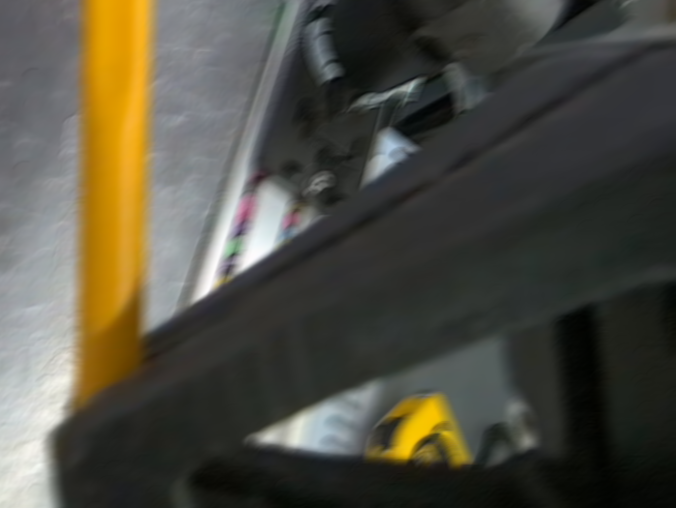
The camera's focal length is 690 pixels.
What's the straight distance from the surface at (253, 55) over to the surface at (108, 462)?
35.9 centimeters or so.

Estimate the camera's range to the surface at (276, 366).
Depth: 7.2 centimeters.

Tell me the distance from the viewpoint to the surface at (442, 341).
Its depth is about 7.1 centimeters.

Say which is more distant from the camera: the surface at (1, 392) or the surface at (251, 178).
That would be the surface at (251, 178).

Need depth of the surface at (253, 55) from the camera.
The camera is 40.8 centimeters from the surface at (253, 55).

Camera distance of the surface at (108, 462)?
Around 7.4 centimeters.

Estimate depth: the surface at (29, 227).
30.5 centimeters or so.

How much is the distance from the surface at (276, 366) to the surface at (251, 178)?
33.2 centimeters or so.

